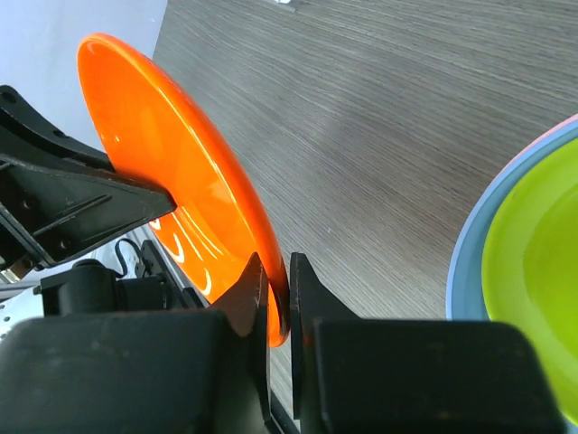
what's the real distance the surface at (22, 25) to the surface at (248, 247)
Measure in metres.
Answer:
0.547
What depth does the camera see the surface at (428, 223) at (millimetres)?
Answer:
246
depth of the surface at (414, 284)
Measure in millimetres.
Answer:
252
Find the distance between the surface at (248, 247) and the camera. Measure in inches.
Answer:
7.0
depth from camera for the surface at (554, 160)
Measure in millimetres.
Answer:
175
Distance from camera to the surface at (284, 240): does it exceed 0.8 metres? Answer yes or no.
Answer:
no
